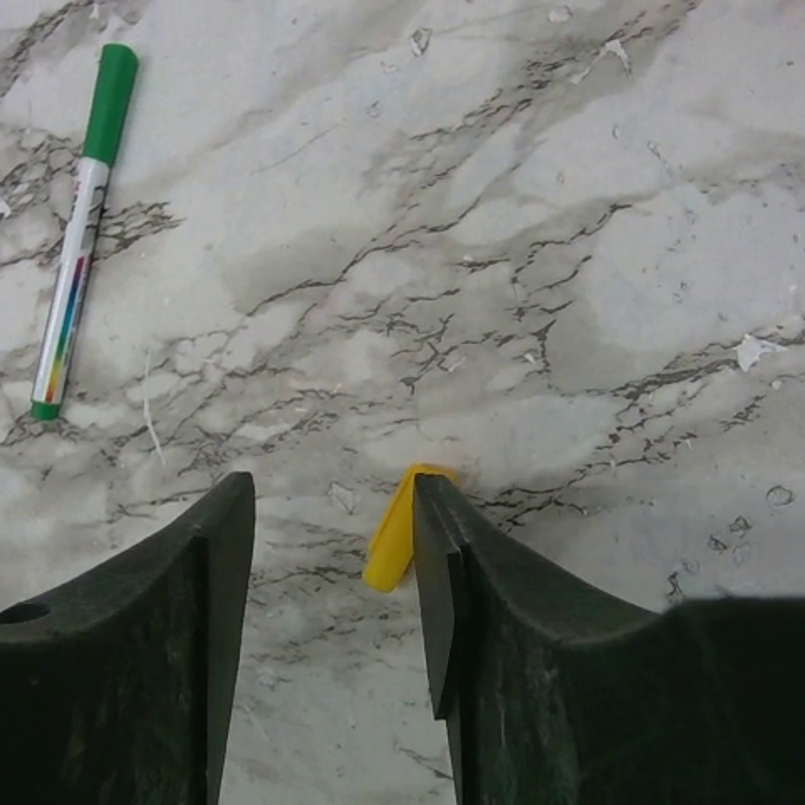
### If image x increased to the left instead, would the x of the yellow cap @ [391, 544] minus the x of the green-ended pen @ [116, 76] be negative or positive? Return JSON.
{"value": "negative"}

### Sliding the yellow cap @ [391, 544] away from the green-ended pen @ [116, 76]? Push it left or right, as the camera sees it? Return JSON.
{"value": "right"}

